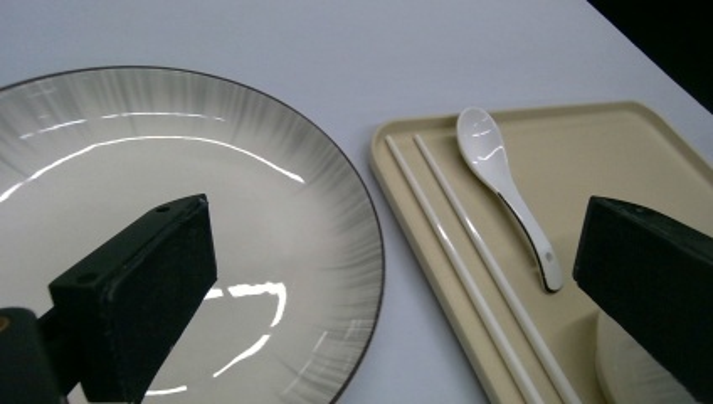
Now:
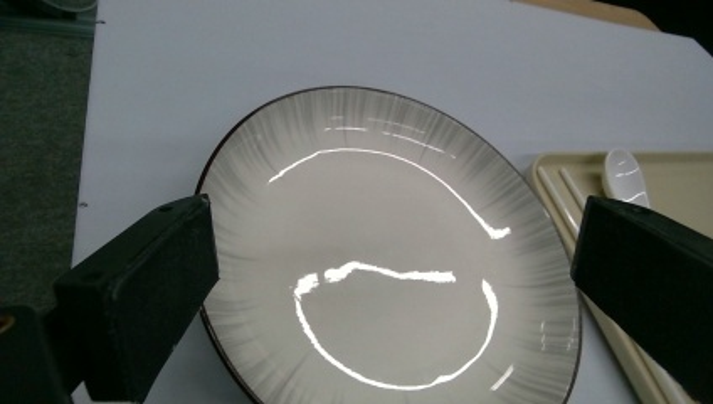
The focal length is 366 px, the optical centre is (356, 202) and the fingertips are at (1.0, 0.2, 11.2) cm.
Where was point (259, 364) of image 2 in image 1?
out of view
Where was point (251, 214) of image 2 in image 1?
out of view
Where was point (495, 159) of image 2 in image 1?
[311, 130]
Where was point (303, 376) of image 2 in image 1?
out of view
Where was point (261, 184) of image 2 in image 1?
[3, 191]
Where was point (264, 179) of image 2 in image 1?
[6, 185]
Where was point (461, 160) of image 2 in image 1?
[279, 135]
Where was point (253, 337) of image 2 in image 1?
out of view
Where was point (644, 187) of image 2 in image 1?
[503, 146]
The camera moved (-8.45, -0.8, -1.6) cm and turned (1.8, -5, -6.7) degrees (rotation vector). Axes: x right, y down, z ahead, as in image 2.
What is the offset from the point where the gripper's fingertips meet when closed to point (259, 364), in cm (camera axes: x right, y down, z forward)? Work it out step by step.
In image 1: out of view, so can't triangulate
Estimated depth ≈ 12.9 cm
Right of the camera = (x − centre x) × depth ÷ focal length = (259 − 356) × 12.9 ÷ 366 = -3.4 cm
Down from the camera = (y − centre y) × depth ÷ focal length = (364 − 202) × 12.9 ÷ 366 = 5.7 cm
From the fingertips = (right, down, depth) − fingertips = (-3.4, 5.7, 12.9) − (1.0, 0.2, 11.2) = (-4.4, 5.5, 1.7) cm
Between the fingers? no
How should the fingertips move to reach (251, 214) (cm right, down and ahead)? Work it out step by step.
In image 1: out of view, so can't triangulate
Estimated depth ≈ 16.5 cm
Right of the camera = (x − centre x) × depth ÷ focal length = (251 − 356) × 16.5 ÷ 366 = -4.7 cm
Down from the camera = (y − centre y) × depth ÷ focal length = (214 − 202) × 16.5 ÷ 366 = 0.5 cm
From the fingertips = (right, down, depth) − fingertips = (-4.7, 0.5, 16.5) − (1.0, 0.2, 11.2) = (-5.7, 0.3, 5.3) cm
Between the fingers? no
